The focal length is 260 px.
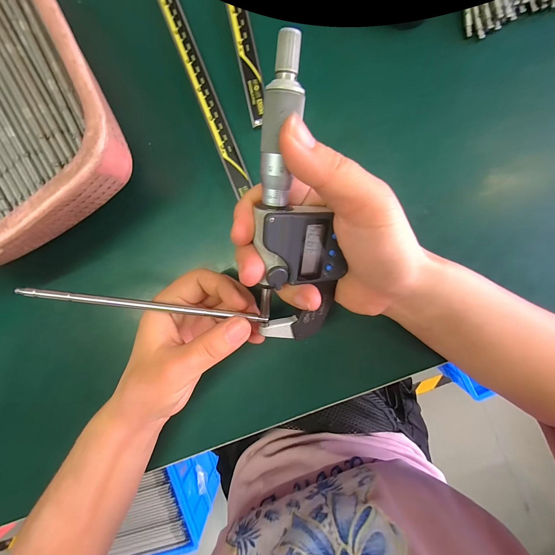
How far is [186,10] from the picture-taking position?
0.703 ft

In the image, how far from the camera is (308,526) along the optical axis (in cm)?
18.6

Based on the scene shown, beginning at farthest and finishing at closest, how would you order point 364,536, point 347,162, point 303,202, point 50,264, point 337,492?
point 50,264 > point 337,492 > point 364,536 > point 303,202 > point 347,162

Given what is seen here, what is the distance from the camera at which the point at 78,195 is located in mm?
188

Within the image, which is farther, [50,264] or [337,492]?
[50,264]

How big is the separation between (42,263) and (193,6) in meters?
0.272

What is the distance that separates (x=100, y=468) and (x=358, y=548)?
0.591 ft

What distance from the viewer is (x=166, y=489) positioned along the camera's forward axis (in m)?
0.685

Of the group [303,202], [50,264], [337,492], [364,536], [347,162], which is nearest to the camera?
[347,162]

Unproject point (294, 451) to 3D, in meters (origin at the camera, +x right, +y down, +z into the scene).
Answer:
(0.019, 0.192, 0.283)

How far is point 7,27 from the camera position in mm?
184

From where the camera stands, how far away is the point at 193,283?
0.176 m

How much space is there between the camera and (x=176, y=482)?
68.1cm

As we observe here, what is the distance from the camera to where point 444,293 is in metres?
0.142

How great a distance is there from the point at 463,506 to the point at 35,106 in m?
0.422

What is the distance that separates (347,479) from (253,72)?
1.150 ft

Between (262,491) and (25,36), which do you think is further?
(262,491)

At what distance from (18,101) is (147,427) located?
24.3 centimetres

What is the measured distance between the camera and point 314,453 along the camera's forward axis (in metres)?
0.272

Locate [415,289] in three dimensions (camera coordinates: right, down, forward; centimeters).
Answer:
(7.5, 0.7, 14.0)

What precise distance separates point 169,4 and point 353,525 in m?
0.419

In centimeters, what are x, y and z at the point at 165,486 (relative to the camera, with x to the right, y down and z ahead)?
(-29.9, 55.6, 68.5)
